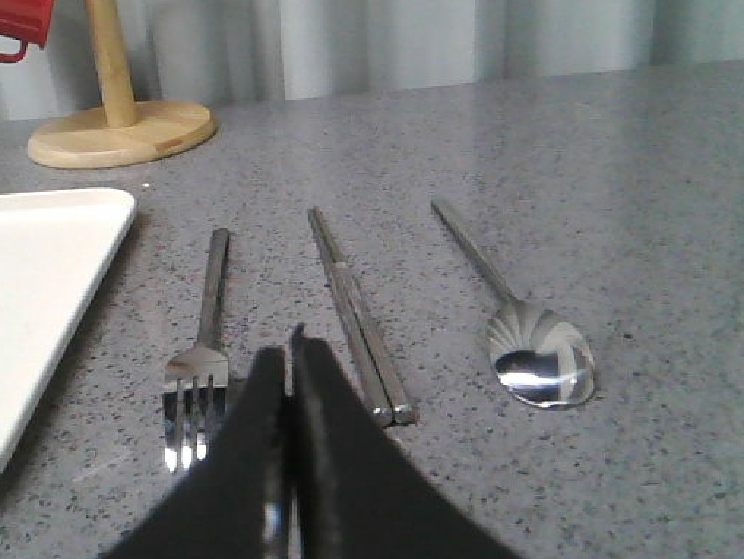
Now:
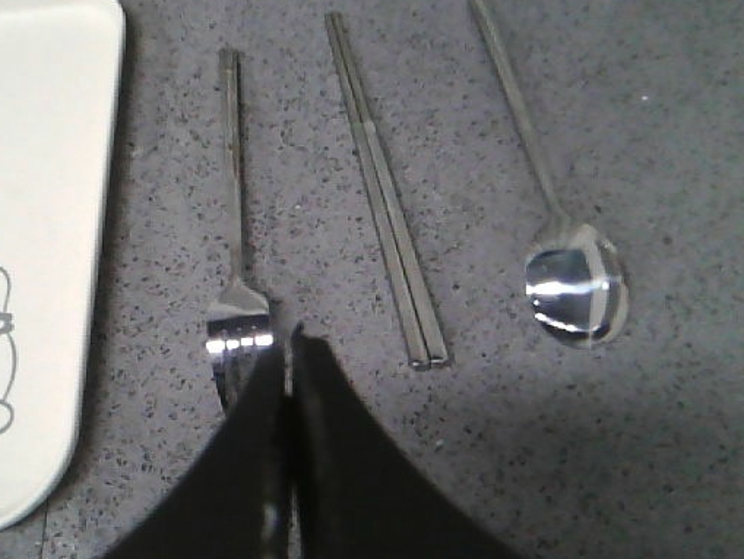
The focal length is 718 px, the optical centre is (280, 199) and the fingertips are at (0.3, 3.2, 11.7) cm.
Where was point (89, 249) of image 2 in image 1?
[58, 340]
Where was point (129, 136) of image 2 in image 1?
[120, 279]
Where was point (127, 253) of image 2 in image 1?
[97, 350]
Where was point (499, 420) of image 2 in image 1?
[468, 465]
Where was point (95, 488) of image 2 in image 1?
[8, 525]
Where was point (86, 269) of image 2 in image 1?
[51, 353]
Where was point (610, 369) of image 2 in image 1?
[584, 424]
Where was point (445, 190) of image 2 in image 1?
[410, 307]
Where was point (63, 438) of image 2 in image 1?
out of view
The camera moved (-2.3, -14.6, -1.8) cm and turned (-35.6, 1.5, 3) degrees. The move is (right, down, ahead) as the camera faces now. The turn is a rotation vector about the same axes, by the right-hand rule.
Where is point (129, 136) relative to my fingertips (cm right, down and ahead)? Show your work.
In image 1: (120, 279)
Lens distortion: small
With the camera's turn undone = (120, 279) rotated by (35.6, -1.5, -3) degrees = (68, -193)
Disparity in y = -193 - 136 = -329 px
Pixels from centre = -193 - 199 = -392 px
Depth = (focal length * move down - pixels from centre * move ahead) / disparity = (718 * (-14.6) - (-392) * (-1.8)) / (-329) = (-10482.8 - 705.6) / (-329) = -11188.4 / (-329) = 34.0 cm
Right of the camera = (x - centre x) * depth / focal length = (129 - 280) * 34.0 / 718 = -7.2 cm
Down from the camera = (y - centre y) * depth / focal length = (136 - 199) * 34.0 / 718 = -3.0 cm
Offset = (right, down, depth) - fingertips = (-7.2, -3.0, 34.0) - (0.3, 3.2, 11.7) = (-7.5, -6.2, 22.3) cm
Between the fingers? no
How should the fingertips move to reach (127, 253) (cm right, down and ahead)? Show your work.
In image 1: (97, 350)
Lens distortion: small
With the camera's turn undone = (97, 350) rotated by (35.6, -1.5, -3) degrees = (60, -106)
Disparity in y = -106 - 253 = -359 px
Pixels from centre = -106 - 199 = -305 px
Depth = (focal length * move down - pixels from centre * move ahead) / disparity = (718 * (-14.6) - (-305) * (-1.8)) / (-359) = (-10482.8 - 549) / (-359) = -11031.8 / (-359) = 30.7 cm
Right of the camera = (x - centre x) * depth / focal length = (127 - 280) * 30.7 / 718 = -6.5 cm
Down from the camera = (y - centre y) * depth / focal length = (253 - 199) * 30.7 / 718 = 2.3 cm
Offset = (right, down, depth) - fingertips = (-6.5, 2.3, 30.7) - (0.3, 3.2, 11.7) = (-6.8, -0.9, 19.0) cm
Between the fingers? no
